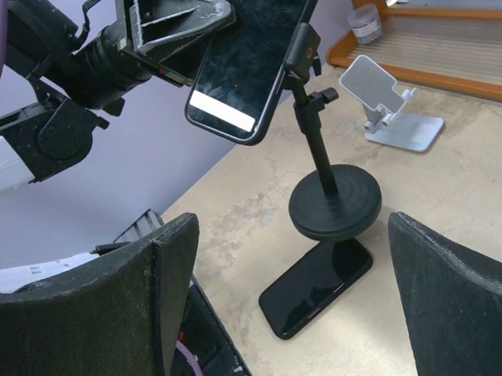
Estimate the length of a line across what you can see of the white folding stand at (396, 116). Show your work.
Physical span ≈ 15.9 cm
Opposite edges: (340, 79), (433, 141)
Span in the image = √((433 - 340)² + (141 - 79)²) = 112 px
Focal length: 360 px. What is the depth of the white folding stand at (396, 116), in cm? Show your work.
Distance from the camera = focal length · physical span / span in the image = 360 · 15.9 / 112 = 51.1 cm
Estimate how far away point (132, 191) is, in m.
0.713
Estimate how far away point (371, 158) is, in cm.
55.6
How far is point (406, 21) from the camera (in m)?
0.736
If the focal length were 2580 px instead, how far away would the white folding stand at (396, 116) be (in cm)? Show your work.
Distance from the camera = focal length · physical span / span in the image = 2580 · 15.9 / 112 = 366.3 cm
